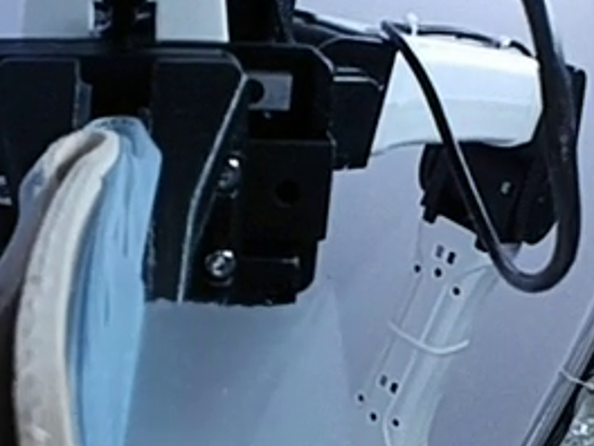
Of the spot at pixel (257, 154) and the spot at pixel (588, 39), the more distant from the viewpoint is the spot at pixel (588, 39).
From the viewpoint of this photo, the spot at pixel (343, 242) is 77.9 centimetres away.
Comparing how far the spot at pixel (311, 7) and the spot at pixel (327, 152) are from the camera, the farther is the spot at pixel (311, 7).
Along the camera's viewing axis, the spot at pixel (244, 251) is 18.6 centimetres out.
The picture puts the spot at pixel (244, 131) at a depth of 16.3 centimetres.
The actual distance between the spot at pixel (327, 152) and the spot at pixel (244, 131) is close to 2.8 centimetres.
